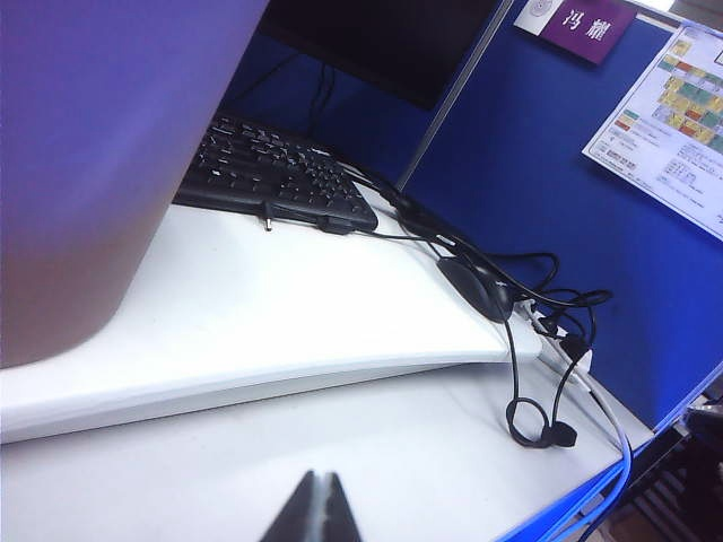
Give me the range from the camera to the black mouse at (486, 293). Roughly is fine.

About 22in

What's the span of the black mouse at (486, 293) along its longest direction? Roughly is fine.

About 4in

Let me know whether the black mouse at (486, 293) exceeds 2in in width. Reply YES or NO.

NO

